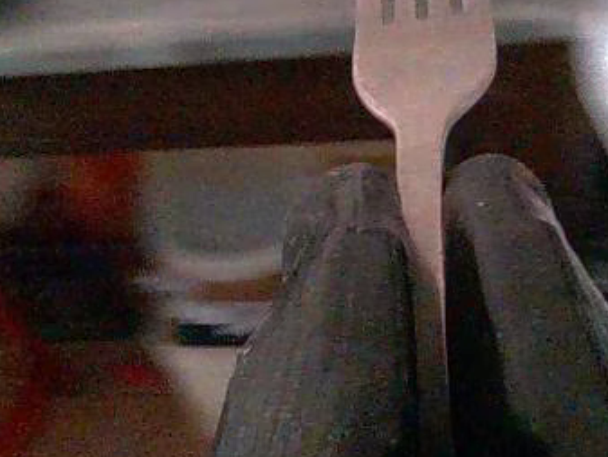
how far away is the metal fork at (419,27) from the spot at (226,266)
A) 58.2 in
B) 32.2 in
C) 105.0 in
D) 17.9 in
B
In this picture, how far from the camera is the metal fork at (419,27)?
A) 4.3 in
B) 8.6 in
A
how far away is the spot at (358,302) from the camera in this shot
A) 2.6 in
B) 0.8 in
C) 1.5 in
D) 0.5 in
A
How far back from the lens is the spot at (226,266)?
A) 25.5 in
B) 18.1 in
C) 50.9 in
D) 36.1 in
D
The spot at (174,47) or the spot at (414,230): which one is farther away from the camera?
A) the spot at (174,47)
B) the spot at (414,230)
A
